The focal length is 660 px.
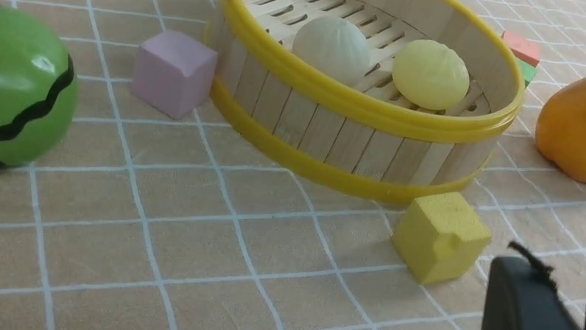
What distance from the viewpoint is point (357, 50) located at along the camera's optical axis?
42.5 centimetres

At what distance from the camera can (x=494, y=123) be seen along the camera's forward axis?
0.404m

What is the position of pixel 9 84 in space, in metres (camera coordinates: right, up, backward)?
(-0.119, 0.034, -0.282)

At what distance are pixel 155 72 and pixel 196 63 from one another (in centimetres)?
2.4

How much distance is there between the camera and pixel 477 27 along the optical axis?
1.684 ft

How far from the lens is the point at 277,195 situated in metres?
0.383

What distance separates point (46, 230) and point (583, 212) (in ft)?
1.195

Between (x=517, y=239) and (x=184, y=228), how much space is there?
219mm

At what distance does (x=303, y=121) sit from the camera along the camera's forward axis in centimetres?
38.5

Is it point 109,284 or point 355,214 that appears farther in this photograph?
point 355,214

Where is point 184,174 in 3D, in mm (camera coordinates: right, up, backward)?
(-60, -5, -368)

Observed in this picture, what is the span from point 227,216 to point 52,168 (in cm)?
9.2

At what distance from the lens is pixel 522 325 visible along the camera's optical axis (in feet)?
0.308

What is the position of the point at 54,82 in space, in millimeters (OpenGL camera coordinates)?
(-106, 37, -297)

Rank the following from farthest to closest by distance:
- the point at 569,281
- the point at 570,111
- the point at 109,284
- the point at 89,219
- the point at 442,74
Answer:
the point at 570,111 → the point at 442,74 → the point at 569,281 → the point at 89,219 → the point at 109,284

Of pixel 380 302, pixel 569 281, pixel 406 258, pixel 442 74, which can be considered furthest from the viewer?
pixel 442 74

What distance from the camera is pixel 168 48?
1.282 ft

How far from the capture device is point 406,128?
376 mm

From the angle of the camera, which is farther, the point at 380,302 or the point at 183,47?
the point at 183,47

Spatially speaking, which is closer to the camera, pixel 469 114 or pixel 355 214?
pixel 355 214

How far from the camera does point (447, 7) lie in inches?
20.84

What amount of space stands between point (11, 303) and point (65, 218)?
0.052 meters

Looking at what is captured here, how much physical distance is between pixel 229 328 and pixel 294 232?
0.078m
